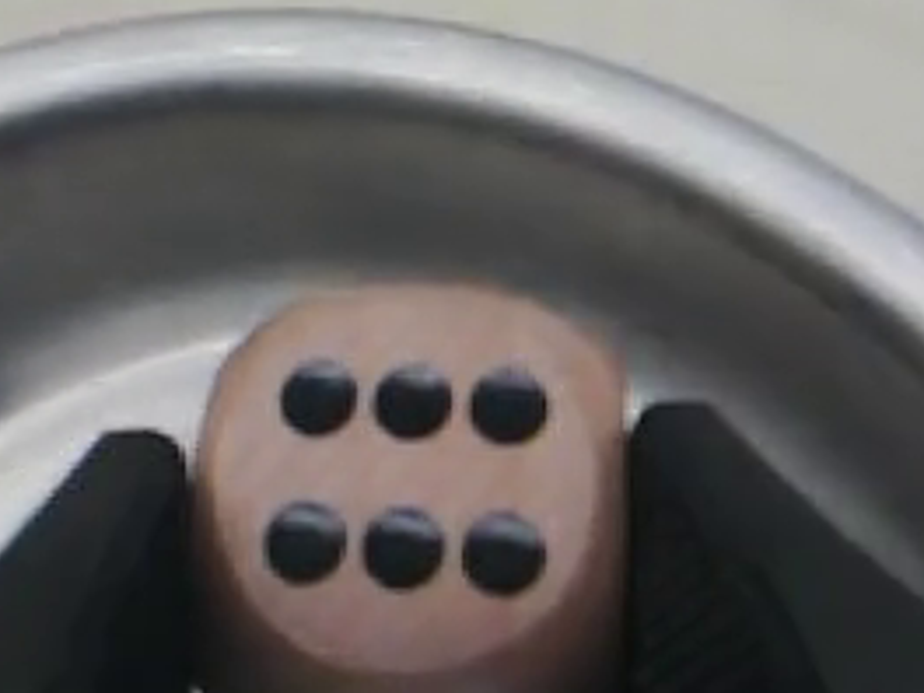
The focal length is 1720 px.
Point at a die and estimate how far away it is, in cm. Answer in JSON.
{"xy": [414, 442], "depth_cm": 10.5}
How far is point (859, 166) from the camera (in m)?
0.19
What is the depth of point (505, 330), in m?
0.11
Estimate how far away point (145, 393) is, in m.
0.18
